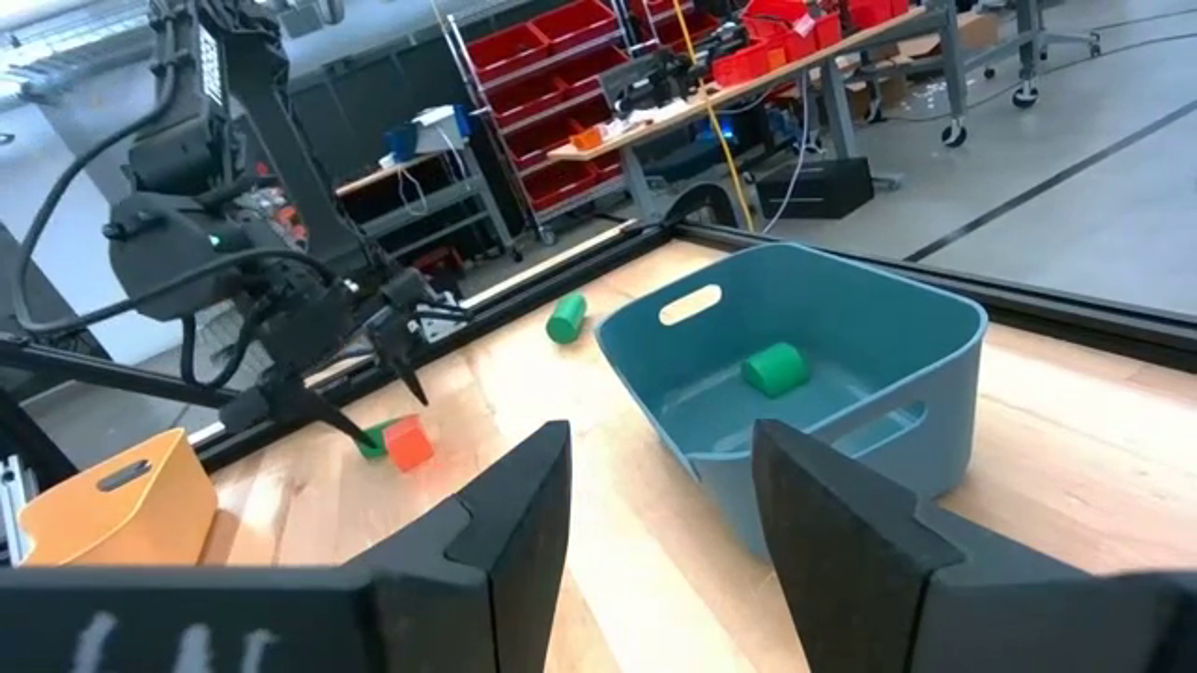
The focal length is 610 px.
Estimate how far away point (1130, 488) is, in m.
0.25
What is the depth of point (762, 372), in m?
0.40
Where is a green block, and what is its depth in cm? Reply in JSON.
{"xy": [775, 371], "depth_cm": 39.4}
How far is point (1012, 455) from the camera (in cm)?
28.6
